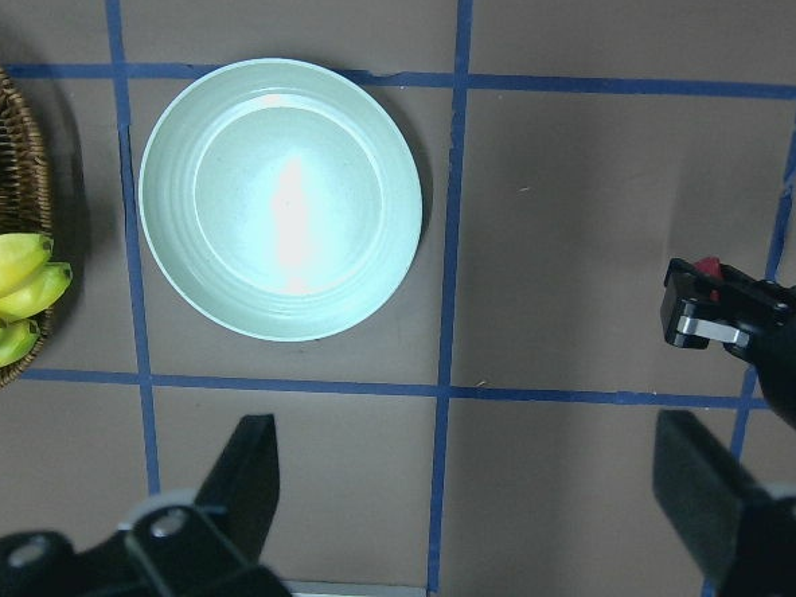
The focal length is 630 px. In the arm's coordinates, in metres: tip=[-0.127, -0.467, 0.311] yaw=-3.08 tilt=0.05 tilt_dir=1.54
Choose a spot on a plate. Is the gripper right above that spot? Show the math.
Plate: at (281, 190)
Going straight down, the gripper lands at: (446, 218)
Gap right in the picture: about -0.118 m
Gap up in the picture: about 0.022 m
Picture right, in the arm's axes = (cos(yaw), sin(yaw)) = (cos(-3.08), sin(-3.08)) = (-0.998, -0.062)
Picture up, in the arm's axes = (-sin(yaw), cos(yaw)) = (0.062, -0.998)
Move = gap right * picture right + gap up * picture up = -0.118 * (-0.998, -0.062) + 0.022 * (0.062, -0.998) = (0.119, -0.015) m
New position = tip + move = (-0.127, -0.467) + (0.119, -0.015) = (-0.008, -0.482) m
Length of the move = sqrt(0.119^2 + (-0.015)^2) = 0.120 m
Lined up (within 0.02 m)? 0.120 >= 0.02, so no
